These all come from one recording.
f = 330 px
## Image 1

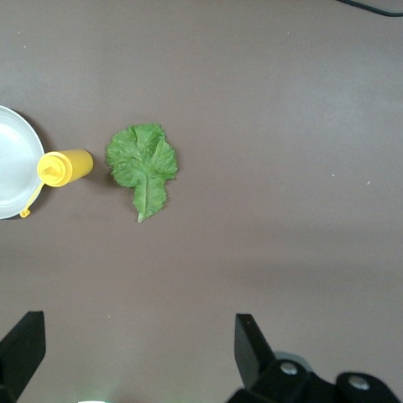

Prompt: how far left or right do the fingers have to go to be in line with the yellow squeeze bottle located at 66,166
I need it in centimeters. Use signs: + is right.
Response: -11.7

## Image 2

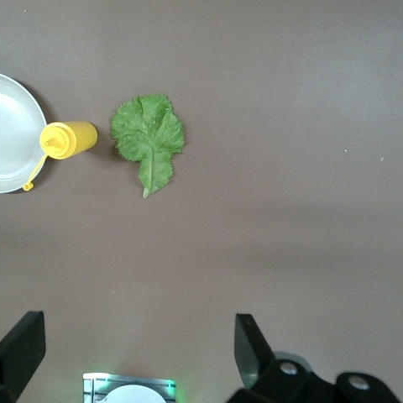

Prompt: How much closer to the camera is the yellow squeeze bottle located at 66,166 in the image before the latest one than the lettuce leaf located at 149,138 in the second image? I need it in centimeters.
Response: 10.4

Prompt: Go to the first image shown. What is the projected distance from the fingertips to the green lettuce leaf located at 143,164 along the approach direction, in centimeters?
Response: 40.1

